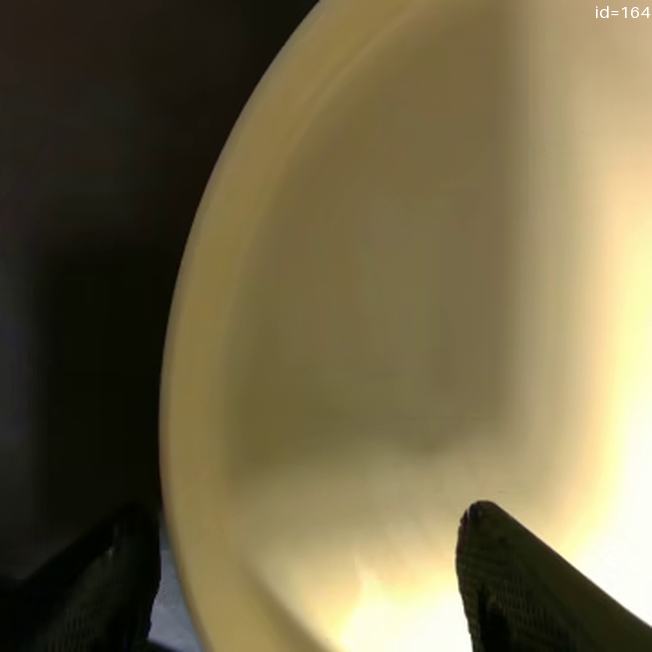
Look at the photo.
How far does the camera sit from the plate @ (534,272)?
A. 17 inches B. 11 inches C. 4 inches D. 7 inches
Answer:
C.
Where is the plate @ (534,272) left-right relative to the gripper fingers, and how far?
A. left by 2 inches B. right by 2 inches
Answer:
B.
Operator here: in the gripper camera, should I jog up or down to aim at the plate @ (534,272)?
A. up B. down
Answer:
A.
